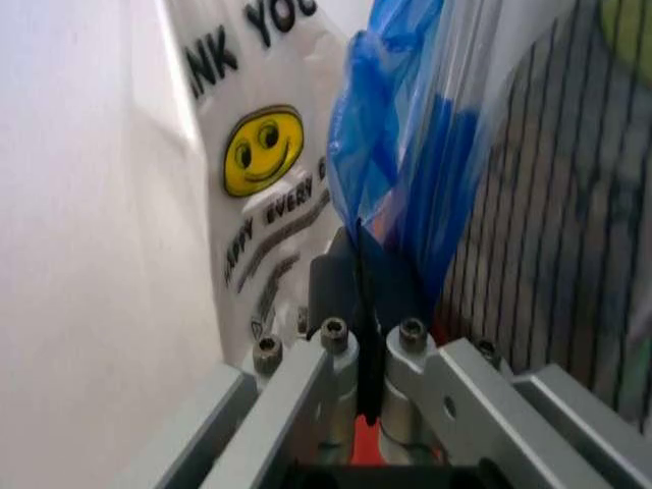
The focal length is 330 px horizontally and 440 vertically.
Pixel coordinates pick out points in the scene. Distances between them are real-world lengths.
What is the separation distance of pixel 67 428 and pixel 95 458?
35mm

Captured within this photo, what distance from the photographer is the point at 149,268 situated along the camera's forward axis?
0.306 meters

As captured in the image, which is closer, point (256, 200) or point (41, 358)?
point (41, 358)

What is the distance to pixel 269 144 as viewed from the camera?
367mm

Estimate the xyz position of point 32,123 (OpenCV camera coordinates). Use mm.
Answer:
(-213, -66, 238)

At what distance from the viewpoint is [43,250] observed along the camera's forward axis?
0.820ft

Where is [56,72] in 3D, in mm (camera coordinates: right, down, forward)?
(-201, -97, 244)

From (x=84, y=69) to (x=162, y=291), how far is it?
15.3 cm

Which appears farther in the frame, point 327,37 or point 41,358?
point 327,37

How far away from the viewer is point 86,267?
0.271 meters

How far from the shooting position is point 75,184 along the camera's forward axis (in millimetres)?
260

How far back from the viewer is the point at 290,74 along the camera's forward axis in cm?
35.2

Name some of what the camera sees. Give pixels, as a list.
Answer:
- garbage bag [408, 133]

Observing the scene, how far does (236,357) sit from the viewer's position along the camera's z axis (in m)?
0.328

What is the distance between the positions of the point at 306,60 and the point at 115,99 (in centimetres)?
18.5

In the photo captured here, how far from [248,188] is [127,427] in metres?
0.211

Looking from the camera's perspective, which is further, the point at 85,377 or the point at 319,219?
the point at 319,219

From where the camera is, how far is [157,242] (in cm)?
30.9
